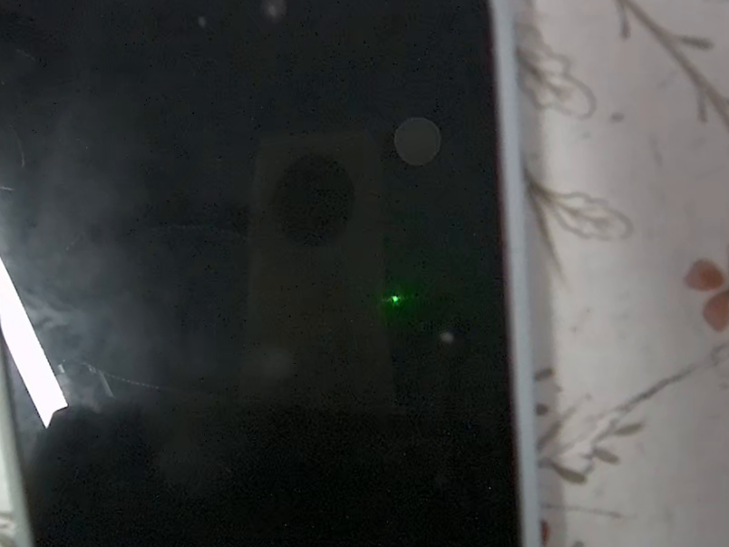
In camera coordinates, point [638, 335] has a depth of 9.9 cm.
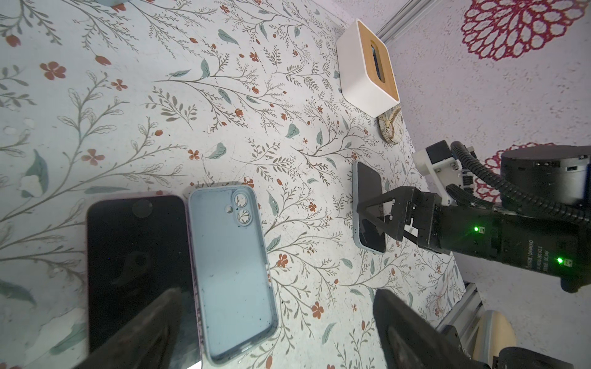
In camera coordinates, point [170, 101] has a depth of 23.2 cm.
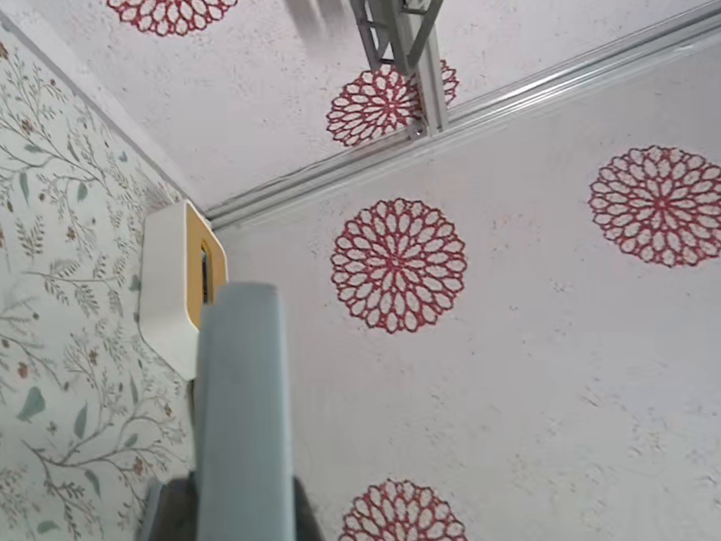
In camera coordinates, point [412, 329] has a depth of 90.2 cm.
